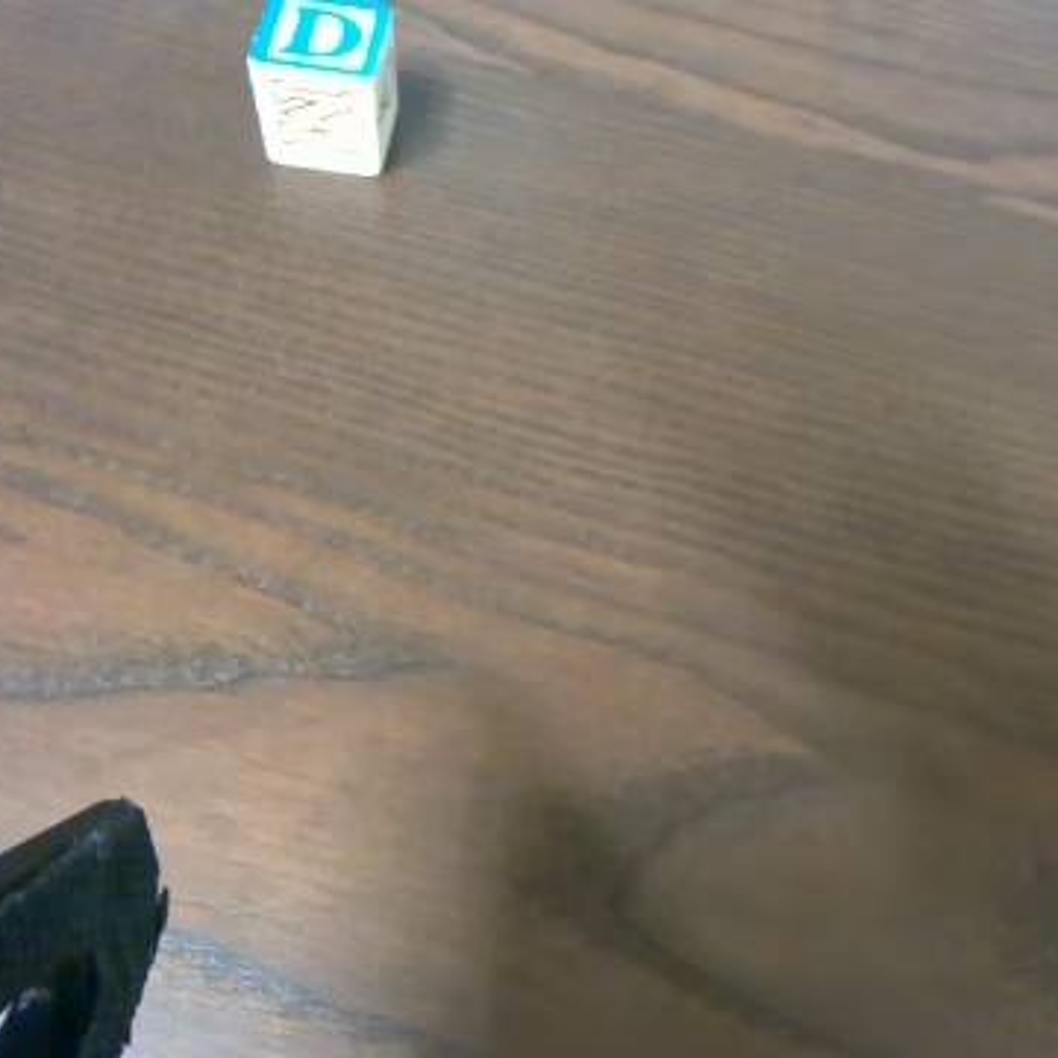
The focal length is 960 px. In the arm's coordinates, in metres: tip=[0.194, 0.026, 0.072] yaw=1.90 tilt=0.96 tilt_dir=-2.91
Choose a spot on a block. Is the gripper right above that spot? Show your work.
Block: at (324, 54)
Where the gripper would land: (544, 963)
Gap right in the picture ≈ -0.062 m
Gap up in the picture ≈ 0.191 m
Picture right, in the arm's axes = (cos(yaw), sin(yaw)) = (cos(1.90), sin(1.90)) = (-0.323, 0.946)
Picture up, in the arm's axes = (-sin(yaw), cos(yaw)) = (-0.946, -0.323)
Move = gap right × picture right + gap up × picture up = -0.062 × (-0.323, 0.946) + 0.191 × (-0.946, -0.323) = (-0.161, -0.120) m
New position = tip + move = (0.194, 0.026) + (-0.161, -0.120) = (0.033, -0.094) m
Distance to move = √((-0.161)² + (-0.120)²) = 0.201 m
Lined up (within 0.02 m)? 0.201 ≥ 0.02, so no
